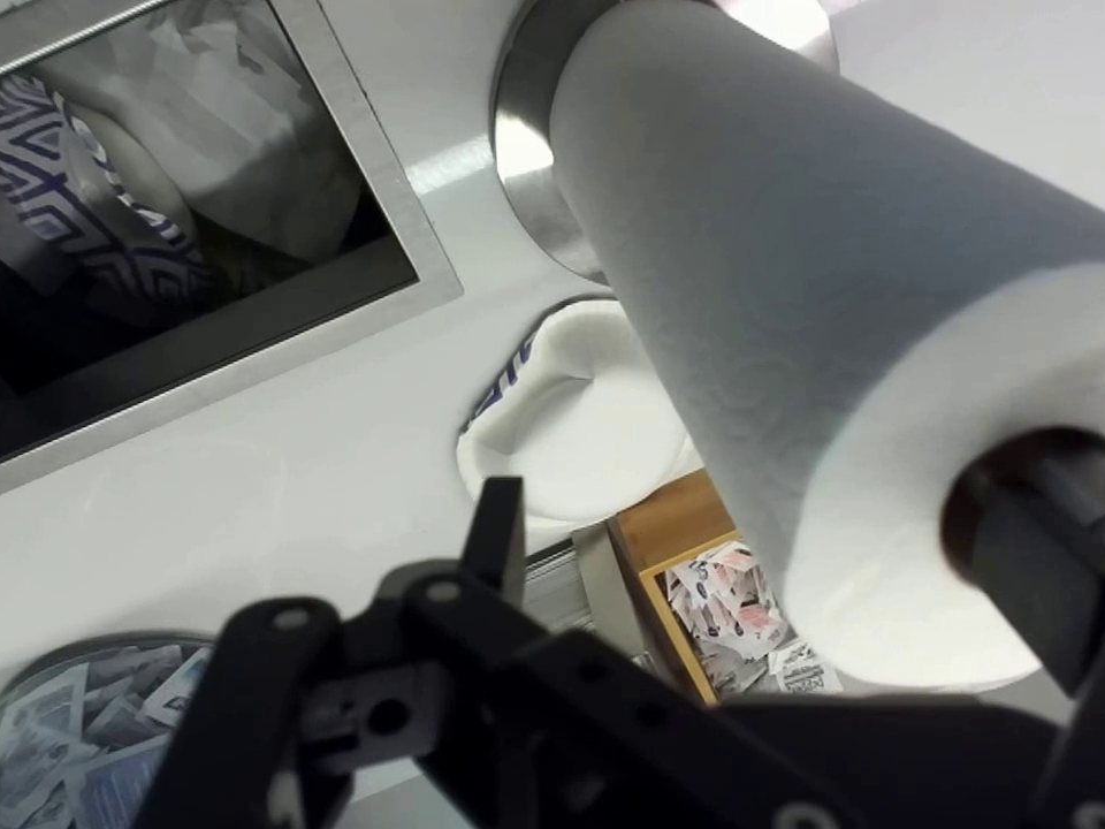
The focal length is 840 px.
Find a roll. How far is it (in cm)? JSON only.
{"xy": [827, 265], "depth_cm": 17.2}
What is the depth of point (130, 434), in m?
0.442
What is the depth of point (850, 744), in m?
0.089
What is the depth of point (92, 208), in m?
0.574
